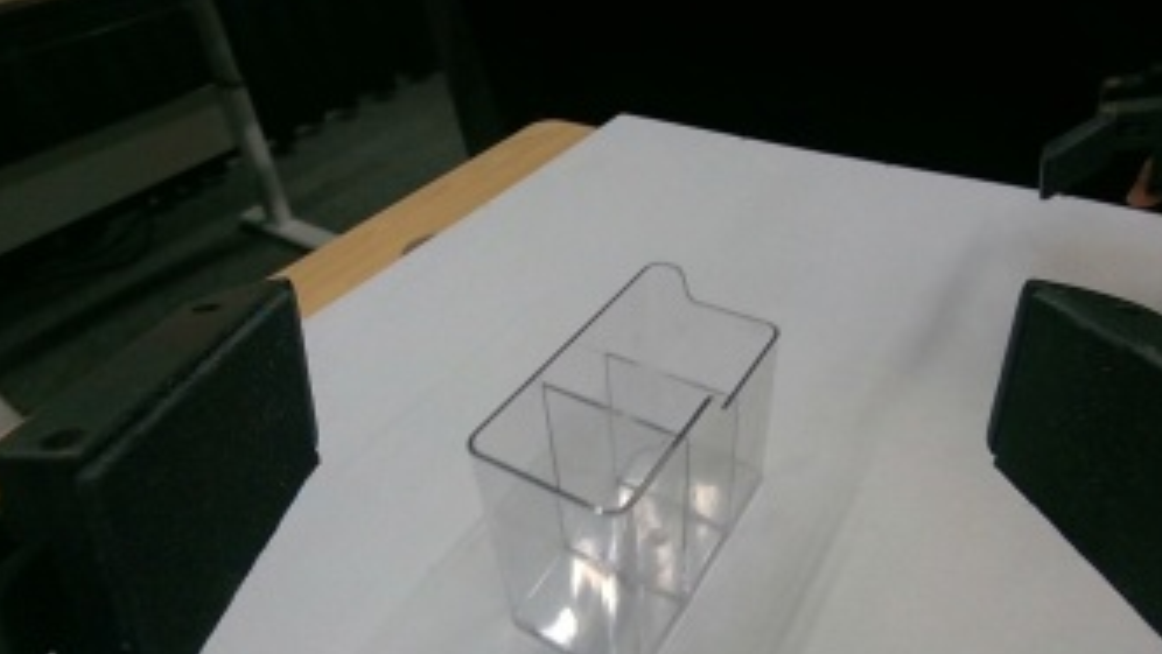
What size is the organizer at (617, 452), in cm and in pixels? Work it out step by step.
Actual span ≈ 15.5 cm
Opposite edges: (515, 625), (710, 305)
Span in pixels = sqrt((710 - 515)^2 + (625 - 305)^2) = 375 px
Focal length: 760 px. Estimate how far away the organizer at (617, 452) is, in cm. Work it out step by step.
Depth = focal length * actual span / span in pixels = 760 * 15.5 / 375 = 31.4 cm
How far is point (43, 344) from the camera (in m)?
1.718
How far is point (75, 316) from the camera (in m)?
1.806
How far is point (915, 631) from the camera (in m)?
0.298
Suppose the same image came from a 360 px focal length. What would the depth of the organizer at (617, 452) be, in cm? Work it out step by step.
Depth = focal length * actual span / span in pixels = 360 * 15.5 / 375 = 14.9 cm
